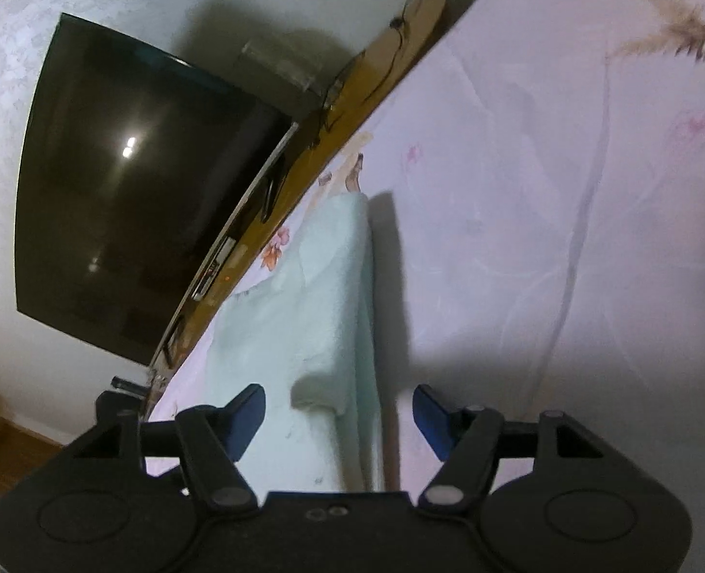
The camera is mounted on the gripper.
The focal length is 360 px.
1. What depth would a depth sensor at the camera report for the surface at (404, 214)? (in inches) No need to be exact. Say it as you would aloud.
nine inches
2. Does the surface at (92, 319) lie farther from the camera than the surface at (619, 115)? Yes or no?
yes
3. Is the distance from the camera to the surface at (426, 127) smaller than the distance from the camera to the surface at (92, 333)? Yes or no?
yes
